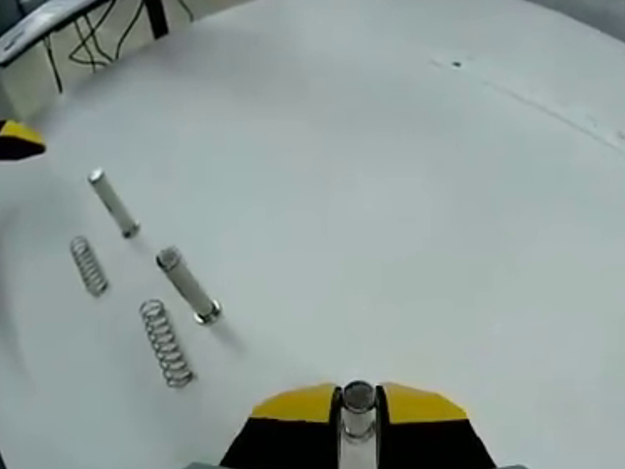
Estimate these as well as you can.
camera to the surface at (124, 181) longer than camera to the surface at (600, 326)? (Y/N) Y
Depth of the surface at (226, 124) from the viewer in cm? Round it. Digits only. 32
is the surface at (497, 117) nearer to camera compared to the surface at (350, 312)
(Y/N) N
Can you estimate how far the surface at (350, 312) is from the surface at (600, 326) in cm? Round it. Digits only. 16
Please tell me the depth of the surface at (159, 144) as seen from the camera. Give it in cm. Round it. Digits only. 31
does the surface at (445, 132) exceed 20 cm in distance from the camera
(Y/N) Y
